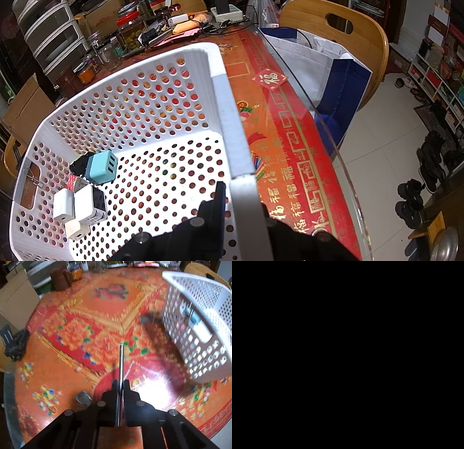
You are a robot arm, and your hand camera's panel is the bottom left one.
The depth at the surface at (98, 305) is 29.4 cm.
Relative to the camera, the basket at (209, 329) sits at a depth of 9.1 cm.
Relative to the camera, the surface at (58, 340) sits at a depth of 25.4 cm.
The actual distance between the basket at (209, 329) and the surface at (147, 397) is close to 15.3 cm.
The camera is separated from the surface at (147, 397) by 17.9 cm.
The depth offset of the surface at (129, 319) relative to the surface at (53, 392) is 6.1 cm.
From the surface at (58, 340) to the surface at (126, 305) it is 21.1 cm.
